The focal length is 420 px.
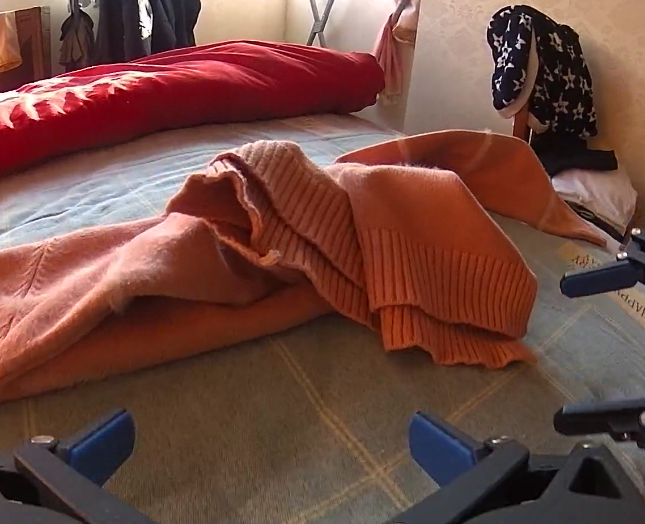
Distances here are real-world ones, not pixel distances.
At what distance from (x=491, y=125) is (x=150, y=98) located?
1462 millimetres

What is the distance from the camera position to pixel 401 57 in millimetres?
1952

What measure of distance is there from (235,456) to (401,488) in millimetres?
85

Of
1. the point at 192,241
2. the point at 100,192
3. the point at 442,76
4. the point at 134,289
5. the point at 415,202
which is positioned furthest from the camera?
the point at 442,76

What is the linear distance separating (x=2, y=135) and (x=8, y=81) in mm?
1205

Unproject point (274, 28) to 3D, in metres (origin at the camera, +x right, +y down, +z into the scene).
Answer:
(-0.276, -1.603, 2.555)

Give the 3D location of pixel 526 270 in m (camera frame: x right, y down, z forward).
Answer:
(0.153, 0.002, 0.290)

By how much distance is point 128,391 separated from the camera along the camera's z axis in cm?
21.2

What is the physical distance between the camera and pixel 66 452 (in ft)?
0.271

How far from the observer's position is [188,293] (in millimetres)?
225

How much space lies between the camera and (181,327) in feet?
0.760

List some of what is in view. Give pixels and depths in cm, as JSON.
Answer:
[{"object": "blue-green checked bed cover", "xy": [266, 430], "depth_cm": 20.6}, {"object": "star-patterned dark garment", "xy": [544, 73], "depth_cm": 106.6}, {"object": "orange knit sweater", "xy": [278, 249], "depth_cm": 24.7}, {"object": "red duvet", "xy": [79, 113], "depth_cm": 54.6}]

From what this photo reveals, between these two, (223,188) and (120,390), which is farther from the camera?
(223,188)

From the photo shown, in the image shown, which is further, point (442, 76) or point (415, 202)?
point (442, 76)

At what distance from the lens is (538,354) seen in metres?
0.289

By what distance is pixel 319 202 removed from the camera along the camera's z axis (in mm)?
273

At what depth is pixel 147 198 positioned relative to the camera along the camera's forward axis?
0.444 m

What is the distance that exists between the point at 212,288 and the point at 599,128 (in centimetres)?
159.1
